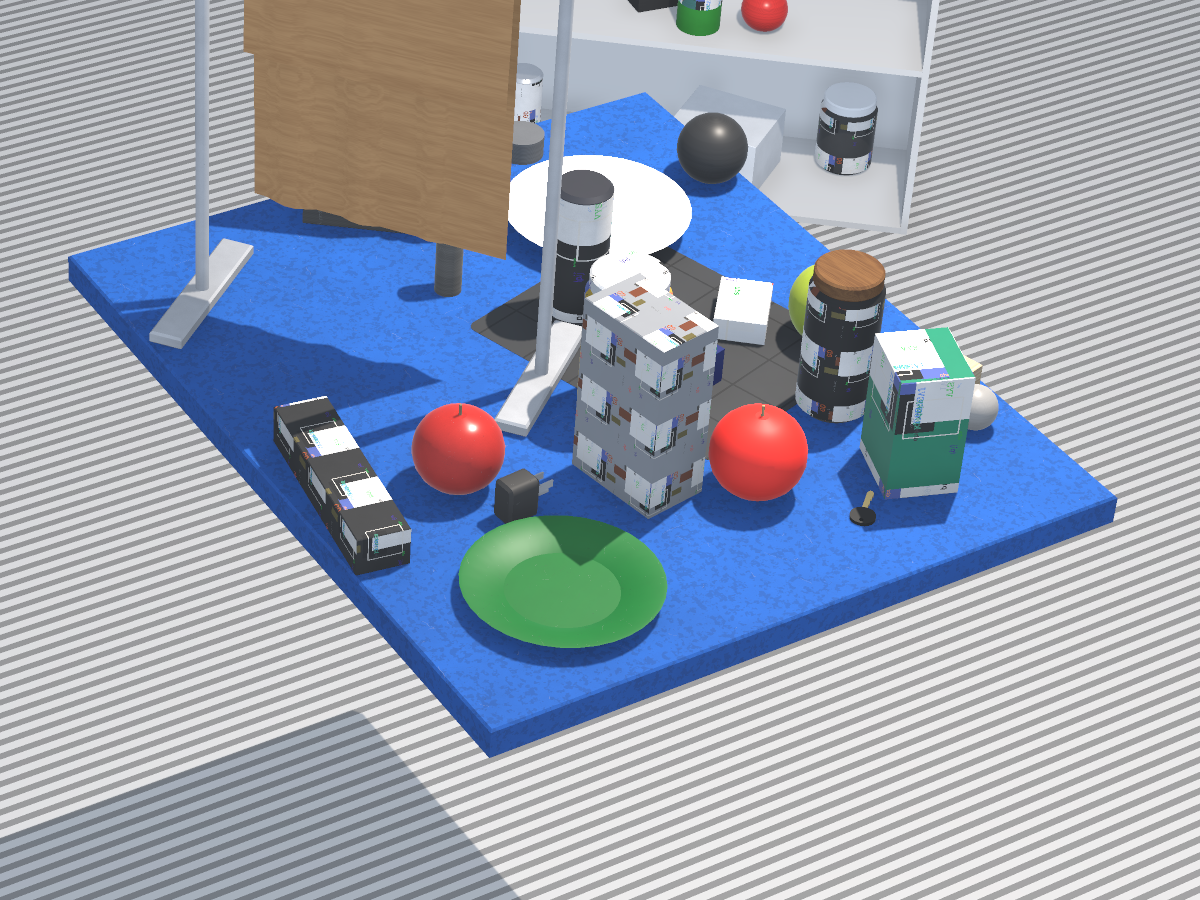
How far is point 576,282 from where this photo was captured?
314.5 centimetres

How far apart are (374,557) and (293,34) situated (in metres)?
0.44

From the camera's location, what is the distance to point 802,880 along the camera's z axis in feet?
13.01

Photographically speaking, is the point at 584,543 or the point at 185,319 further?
the point at 185,319

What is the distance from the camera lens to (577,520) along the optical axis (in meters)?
2.93

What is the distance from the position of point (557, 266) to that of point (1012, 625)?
1.36 m

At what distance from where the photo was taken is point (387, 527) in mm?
2874

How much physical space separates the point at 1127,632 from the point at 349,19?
68.28 inches

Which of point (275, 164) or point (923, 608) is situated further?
point (923, 608)

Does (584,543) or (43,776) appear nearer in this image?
(584,543)

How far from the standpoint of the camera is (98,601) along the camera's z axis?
426.5cm

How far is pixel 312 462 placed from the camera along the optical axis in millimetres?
2935

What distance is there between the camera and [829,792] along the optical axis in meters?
4.08

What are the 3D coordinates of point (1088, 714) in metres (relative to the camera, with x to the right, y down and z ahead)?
(0.573, 0.310, 4.220)

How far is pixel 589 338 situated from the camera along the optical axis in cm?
293.0

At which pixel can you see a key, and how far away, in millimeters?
[863, 512], 2985 millimeters

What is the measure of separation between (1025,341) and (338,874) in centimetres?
137.9

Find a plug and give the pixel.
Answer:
(519, 495)

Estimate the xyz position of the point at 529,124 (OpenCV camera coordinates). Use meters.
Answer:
(-0.066, -0.307, 3.396)
